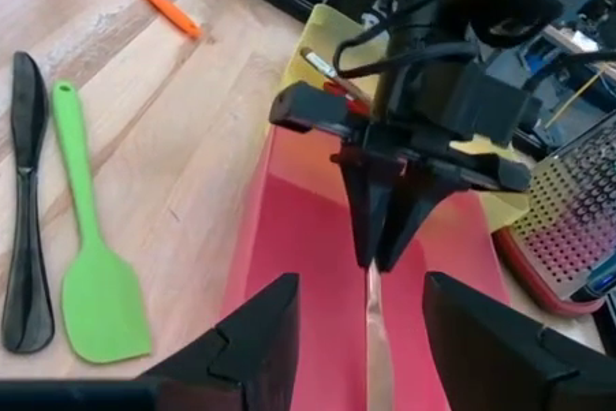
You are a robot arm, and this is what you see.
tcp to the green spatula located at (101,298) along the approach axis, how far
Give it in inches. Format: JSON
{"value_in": 4.4}
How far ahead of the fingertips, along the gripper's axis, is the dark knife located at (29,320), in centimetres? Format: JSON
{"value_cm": 8.8}
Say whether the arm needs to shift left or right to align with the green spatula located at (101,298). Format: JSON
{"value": "left"}
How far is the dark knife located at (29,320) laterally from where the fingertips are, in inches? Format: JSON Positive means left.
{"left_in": 6.0}
